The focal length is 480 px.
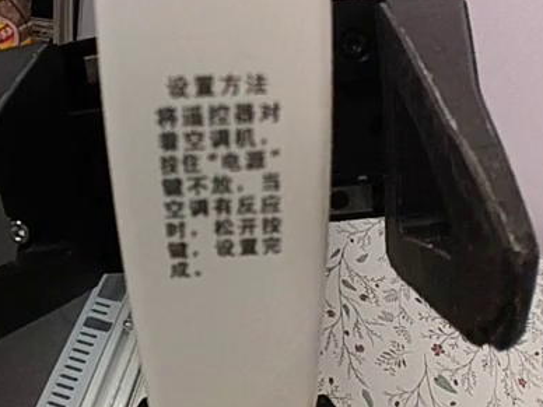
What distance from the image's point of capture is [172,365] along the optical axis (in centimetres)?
6.8

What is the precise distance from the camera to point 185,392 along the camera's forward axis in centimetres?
7.0

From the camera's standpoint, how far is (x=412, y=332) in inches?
22.10

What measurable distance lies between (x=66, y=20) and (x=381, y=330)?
594 mm

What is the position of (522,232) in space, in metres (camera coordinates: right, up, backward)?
(0.029, -0.004, -0.051)

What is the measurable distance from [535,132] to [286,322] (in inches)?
29.40

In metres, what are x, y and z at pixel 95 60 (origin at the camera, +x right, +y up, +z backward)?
(-0.049, 0.039, -0.122)

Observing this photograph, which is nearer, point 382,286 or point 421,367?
point 421,367

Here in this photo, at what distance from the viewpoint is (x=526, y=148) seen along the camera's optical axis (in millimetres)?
693

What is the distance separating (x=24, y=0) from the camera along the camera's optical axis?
619 mm

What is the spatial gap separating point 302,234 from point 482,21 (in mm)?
649

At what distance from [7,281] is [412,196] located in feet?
0.282

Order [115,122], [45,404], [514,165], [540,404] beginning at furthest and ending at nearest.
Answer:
[514,165], [540,404], [45,404], [115,122]

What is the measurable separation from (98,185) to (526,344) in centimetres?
63.2

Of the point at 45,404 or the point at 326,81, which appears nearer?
the point at 326,81

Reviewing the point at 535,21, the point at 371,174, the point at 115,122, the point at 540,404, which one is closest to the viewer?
the point at 115,122

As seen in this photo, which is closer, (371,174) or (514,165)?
(371,174)

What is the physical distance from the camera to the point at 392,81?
0.303 feet

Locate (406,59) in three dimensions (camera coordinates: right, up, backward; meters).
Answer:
(0.025, 0.026, -0.081)

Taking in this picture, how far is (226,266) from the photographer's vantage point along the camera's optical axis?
6.3 centimetres

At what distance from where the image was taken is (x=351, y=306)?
575 millimetres

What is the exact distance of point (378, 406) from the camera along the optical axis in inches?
18.49

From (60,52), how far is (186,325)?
82mm
